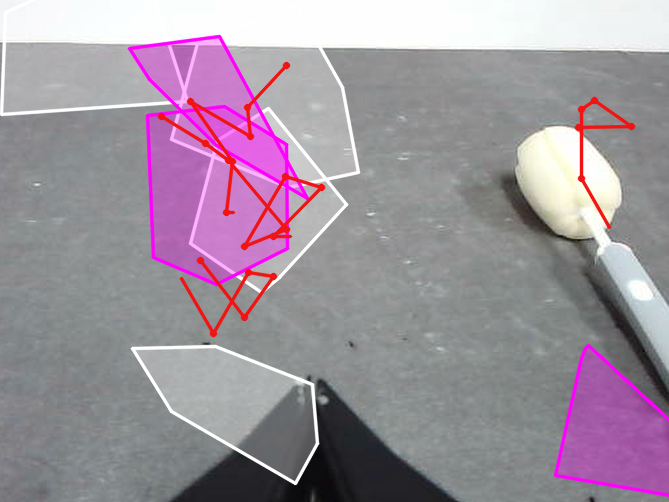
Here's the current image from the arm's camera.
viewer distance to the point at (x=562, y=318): 32.9 centimeters.
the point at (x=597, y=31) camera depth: 75.8 centimeters.
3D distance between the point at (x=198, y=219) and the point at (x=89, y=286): 8.7 centimeters.
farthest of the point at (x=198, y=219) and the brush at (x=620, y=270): The point at (x=198, y=219).
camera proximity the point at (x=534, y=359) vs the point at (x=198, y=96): The point at (x=534, y=359).
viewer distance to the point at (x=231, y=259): 35.3 centimeters.
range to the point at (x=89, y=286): 32.3 centimeters.
